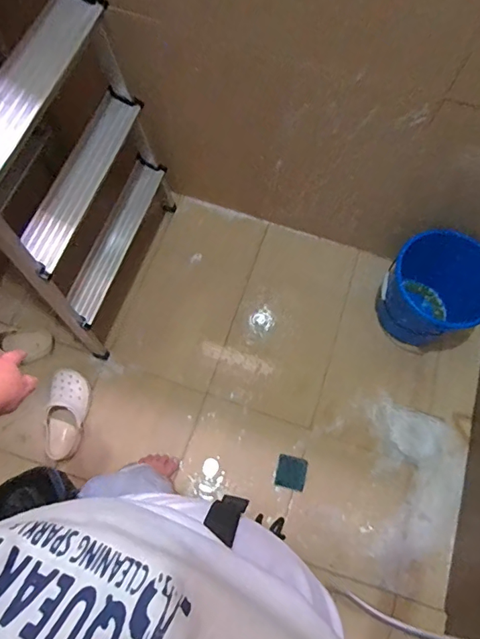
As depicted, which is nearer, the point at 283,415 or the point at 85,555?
the point at 85,555

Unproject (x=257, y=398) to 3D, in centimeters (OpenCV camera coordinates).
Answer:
(4.8, 22.2, 128.8)

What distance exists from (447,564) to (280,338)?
711 mm

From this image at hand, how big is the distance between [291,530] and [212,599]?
101.8cm

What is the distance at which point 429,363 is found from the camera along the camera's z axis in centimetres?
132.0

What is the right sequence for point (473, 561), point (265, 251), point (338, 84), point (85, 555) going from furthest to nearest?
1. point (265, 251)
2. point (338, 84)
3. point (473, 561)
4. point (85, 555)

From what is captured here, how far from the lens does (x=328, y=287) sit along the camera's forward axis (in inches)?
55.02

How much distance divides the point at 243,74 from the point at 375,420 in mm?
1028

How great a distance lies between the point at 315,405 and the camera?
127.7 cm

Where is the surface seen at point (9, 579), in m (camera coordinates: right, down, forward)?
(-0.098, 0.111, 0.194)

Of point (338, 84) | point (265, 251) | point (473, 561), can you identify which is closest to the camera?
point (473, 561)

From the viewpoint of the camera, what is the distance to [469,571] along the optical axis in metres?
1.084

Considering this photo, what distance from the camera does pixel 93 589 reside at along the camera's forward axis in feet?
0.665

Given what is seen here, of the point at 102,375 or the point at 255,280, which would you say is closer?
the point at 102,375

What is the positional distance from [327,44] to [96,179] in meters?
0.739

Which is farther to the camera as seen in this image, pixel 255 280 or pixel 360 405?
pixel 255 280

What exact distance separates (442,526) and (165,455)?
73.3 centimetres

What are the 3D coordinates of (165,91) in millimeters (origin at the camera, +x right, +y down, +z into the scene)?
(-201, -619, 1238)

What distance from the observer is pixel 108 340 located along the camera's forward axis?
1.317 m

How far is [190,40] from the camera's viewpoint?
1.159 m

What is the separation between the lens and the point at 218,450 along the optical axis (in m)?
1.222

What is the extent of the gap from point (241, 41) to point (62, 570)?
131.0 centimetres

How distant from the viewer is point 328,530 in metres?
1.156
